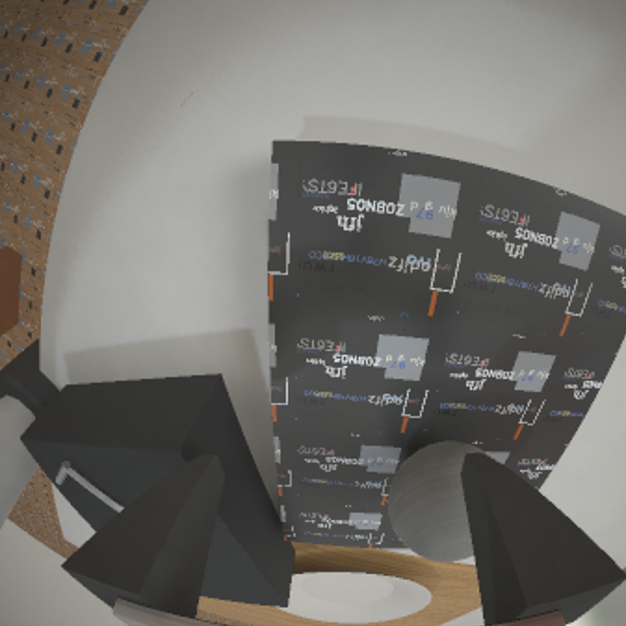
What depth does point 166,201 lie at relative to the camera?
0.463ft

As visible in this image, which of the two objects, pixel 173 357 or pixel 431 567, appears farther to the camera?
pixel 431 567

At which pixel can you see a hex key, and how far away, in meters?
(90,483), 0.143 meters

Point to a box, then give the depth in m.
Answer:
[151,444], 0.127 m

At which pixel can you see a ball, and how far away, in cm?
(433, 502), 11.0 cm

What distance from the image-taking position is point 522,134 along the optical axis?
10.9 centimetres

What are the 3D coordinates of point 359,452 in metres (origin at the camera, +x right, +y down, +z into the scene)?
(0.022, 0.069, 0.159)

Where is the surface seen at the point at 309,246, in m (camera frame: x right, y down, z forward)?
(-0.002, -0.024, 0.122)

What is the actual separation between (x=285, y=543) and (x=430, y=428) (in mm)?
162

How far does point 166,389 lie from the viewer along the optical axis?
0.166m

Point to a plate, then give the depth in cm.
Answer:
(353, 597), 27.6 cm

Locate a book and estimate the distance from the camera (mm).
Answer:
(430, 322), 127 mm

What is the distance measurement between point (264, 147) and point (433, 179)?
6.6 cm

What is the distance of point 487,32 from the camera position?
0.094 meters

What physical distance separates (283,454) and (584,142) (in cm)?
20.8

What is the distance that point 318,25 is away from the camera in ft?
0.342

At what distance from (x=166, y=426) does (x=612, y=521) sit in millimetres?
395

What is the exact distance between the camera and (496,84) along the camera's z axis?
10.3 centimetres

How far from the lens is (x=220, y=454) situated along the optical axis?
15.4 centimetres

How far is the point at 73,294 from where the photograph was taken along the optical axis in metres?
0.166

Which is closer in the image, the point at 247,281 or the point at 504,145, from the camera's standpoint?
the point at 504,145
